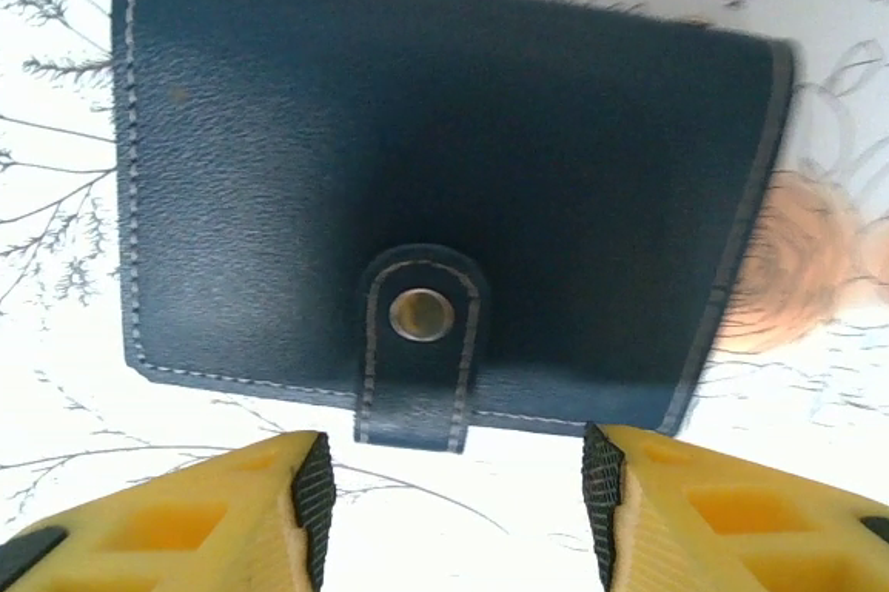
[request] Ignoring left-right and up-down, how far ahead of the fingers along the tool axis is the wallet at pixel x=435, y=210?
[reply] About 0.017 meters
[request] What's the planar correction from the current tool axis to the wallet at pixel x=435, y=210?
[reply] 0.004 meters left / 0.034 meters up
